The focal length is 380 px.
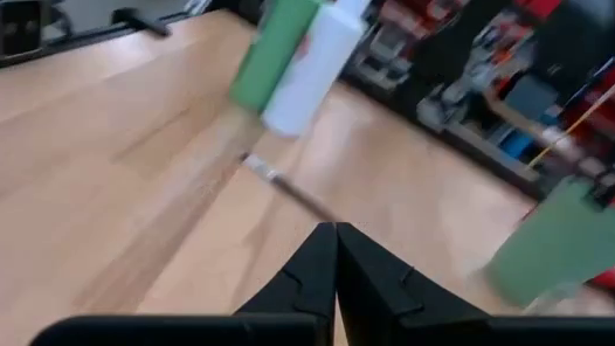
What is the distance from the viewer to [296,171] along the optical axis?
37.2 centimetres

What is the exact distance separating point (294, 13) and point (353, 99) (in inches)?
11.01

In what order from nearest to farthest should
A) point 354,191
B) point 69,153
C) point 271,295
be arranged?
point 271,295 → point 69,153 → point 354,191

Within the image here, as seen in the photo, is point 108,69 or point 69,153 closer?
point 69,153

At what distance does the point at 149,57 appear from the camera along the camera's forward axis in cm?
39.0

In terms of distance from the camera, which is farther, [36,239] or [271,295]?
[36,239]

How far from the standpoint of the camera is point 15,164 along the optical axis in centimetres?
21.7

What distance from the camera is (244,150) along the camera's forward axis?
353 millimetres

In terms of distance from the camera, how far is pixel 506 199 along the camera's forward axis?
25.04 inches

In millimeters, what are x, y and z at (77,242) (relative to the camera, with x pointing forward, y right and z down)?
(203, -126, 38)

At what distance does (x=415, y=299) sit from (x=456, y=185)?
1.791ft

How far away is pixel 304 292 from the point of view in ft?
0.213

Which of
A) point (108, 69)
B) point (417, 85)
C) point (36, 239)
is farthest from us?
point (417, 85)

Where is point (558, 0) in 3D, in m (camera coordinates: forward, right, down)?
(1.899, 1.247, -0.859)

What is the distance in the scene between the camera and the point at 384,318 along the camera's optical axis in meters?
0.064

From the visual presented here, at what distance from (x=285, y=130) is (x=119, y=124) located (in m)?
0.168

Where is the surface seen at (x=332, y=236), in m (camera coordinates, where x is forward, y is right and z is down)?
(0.094, 0.006, 0.016)

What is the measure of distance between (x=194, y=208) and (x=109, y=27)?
0.259m

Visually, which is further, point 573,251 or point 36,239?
point 573,251

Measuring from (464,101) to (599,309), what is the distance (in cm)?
188.9

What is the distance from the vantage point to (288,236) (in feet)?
0.969

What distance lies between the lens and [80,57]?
0.327 meters

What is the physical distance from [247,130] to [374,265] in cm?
32.1
